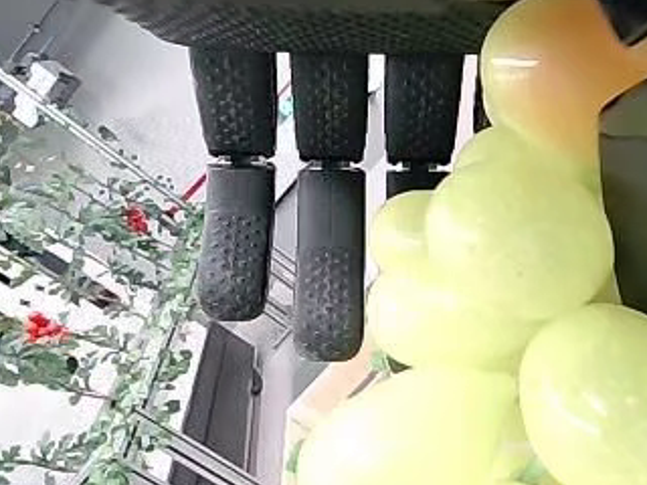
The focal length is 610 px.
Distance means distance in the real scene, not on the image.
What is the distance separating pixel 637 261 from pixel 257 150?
0.088 meters

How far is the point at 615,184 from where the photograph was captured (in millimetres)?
74

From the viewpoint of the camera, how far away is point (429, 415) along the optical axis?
83 millimetres

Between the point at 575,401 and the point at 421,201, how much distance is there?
4.8cm

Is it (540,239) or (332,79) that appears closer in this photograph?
(540,239)

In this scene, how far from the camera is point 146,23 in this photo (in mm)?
85

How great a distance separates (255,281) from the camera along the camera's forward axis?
0.455 feet

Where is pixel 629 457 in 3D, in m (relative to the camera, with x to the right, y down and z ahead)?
(0.034, 0.024, 0.066)

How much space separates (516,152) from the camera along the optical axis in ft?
0.276

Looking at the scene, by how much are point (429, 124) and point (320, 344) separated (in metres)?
0.054

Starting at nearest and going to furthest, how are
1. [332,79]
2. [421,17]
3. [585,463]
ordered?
1. [585,463]
2. [421,17]
3. [332,79]

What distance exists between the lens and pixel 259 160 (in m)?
0.143

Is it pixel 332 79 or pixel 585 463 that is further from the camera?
pixel 332 79

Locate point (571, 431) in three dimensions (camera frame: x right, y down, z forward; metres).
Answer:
(0.028, 0.021, 0.068)

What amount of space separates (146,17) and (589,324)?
0.069 metres

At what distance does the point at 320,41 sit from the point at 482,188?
43mm

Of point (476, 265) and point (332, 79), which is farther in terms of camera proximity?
point (332, 79)

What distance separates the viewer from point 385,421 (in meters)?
0.084

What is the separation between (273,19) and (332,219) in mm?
55

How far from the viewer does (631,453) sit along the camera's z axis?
0.216 feet

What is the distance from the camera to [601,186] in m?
0.077

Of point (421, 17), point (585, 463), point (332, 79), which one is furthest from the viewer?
point (332, 79)

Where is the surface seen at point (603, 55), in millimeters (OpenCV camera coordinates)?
(35, -23, 74)
